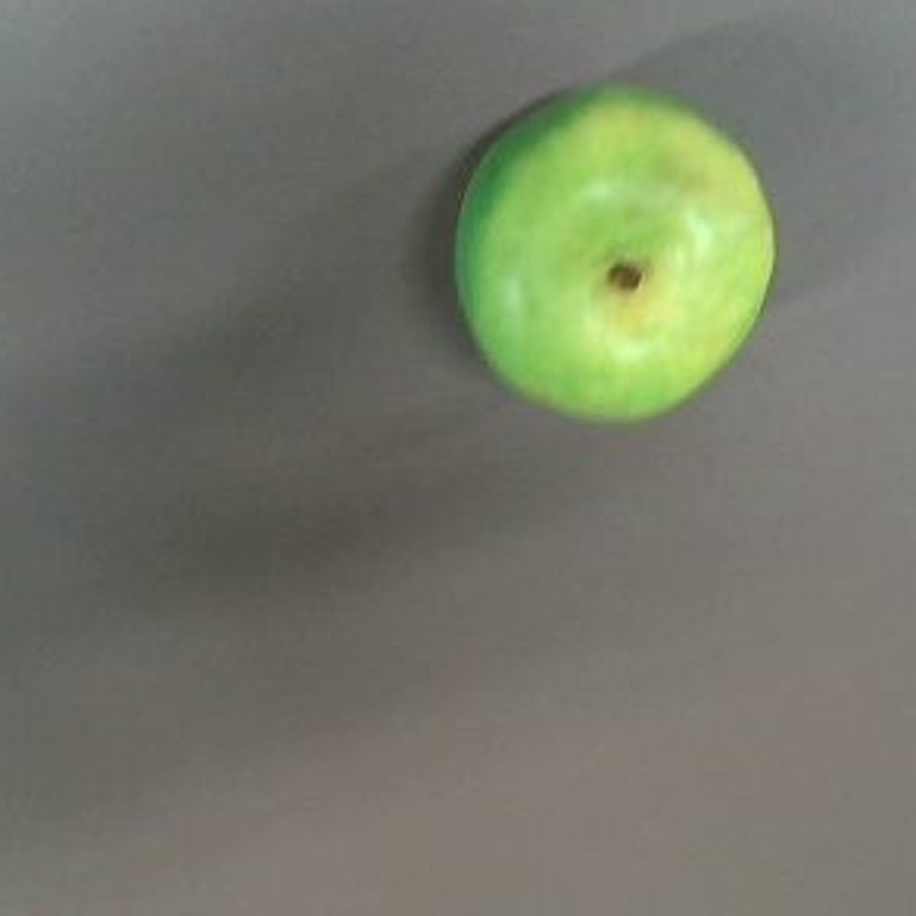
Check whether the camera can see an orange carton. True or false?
false
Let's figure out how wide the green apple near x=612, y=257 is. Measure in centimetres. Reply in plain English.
The estimated width of the green apple near x=612, y=257 is 7.8 centimeters.
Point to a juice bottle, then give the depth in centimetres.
This photo doesn't show any juice bottle.
